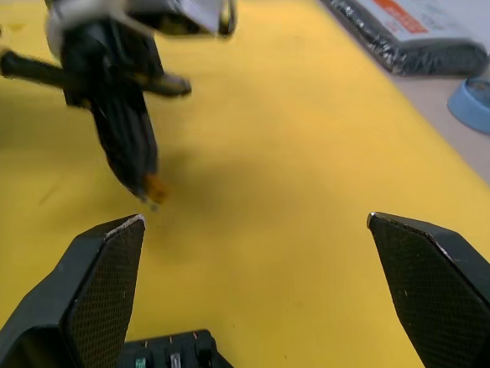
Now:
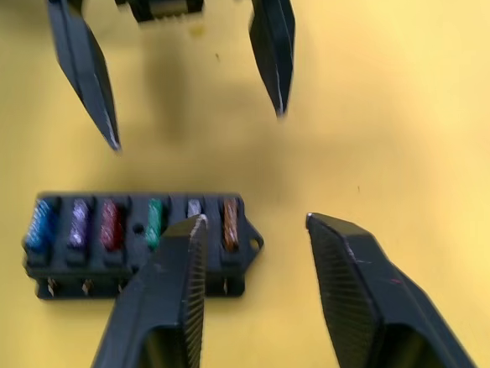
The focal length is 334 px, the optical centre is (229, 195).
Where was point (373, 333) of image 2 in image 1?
on the gripper
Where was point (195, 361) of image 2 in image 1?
on the gripper
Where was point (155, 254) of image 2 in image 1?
on the gripper
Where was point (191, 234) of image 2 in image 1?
on the gripper
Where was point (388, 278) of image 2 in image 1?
on the gripper
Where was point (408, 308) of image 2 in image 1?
on the gripper
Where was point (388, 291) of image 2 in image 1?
on the gripper
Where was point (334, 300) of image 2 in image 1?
on the gripper
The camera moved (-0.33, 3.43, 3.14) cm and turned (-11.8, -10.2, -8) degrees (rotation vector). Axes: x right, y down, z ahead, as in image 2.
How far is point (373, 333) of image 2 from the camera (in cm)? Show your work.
Match in image 1: it moves with the camera, so can't triangulate
Depth ≈ 6.0 cm
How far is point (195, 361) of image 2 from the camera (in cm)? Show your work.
Match in image 1: it moves with the camera, so can't triangulate
Depth ≈ 6.9 cm
